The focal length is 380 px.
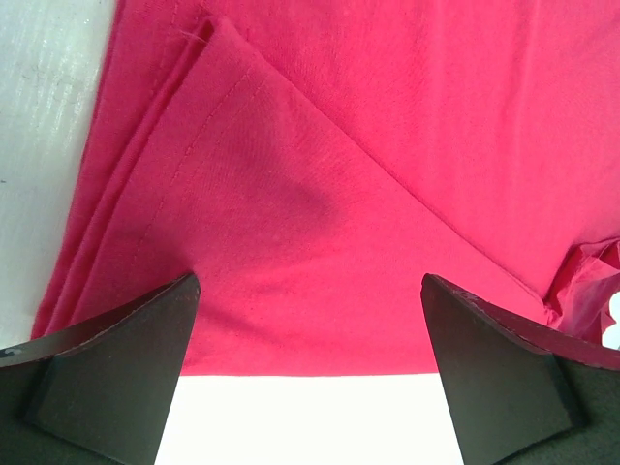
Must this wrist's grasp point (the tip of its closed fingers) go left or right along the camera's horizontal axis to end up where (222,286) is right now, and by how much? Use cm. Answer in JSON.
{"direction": "left", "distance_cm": 3.5}

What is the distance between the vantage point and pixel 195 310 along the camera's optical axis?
0.484ft

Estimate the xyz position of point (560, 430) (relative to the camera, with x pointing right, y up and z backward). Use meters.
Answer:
(0.044, -0.034, -0.067)

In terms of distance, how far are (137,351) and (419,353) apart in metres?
0.208

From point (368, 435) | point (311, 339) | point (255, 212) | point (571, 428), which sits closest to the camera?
point (571, 428)

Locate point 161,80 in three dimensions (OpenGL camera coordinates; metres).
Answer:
(-0.046, 0.048, -0.116)

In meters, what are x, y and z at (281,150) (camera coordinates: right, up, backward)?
(-0.012, 0.034, -0.146)

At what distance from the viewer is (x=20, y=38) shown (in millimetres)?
96

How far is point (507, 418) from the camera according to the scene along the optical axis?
0.278 feet

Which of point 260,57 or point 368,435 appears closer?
point 260,57

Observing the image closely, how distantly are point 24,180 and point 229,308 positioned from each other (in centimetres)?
8.5

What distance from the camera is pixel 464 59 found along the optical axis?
18.1 centimetres

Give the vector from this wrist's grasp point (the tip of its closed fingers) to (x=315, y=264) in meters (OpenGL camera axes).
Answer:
(0.003, 0.005, -0.030)

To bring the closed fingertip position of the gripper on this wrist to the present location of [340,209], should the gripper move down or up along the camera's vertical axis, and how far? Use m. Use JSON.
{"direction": "up", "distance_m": 0.030}

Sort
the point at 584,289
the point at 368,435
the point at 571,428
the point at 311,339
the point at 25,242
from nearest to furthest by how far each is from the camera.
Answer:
1. the point at 571,428
2. the point at 25,242
3. the point at 311,339
4. the point at 368,435
5. the point at 584,289

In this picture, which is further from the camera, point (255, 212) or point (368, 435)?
point (368, 435)

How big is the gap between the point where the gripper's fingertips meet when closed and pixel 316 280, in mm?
34

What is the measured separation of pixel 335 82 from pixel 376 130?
0.031 m

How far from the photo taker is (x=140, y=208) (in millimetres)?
127

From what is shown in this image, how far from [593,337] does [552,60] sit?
39.6cm

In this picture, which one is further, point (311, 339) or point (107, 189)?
point (311, 339)

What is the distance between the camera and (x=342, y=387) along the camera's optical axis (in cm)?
23.3

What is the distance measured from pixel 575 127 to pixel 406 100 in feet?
0.550

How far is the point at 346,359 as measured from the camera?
22.0 centimetres

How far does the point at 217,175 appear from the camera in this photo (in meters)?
0.136

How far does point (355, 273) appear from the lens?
0.643 feet

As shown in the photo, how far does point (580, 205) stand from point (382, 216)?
229mm
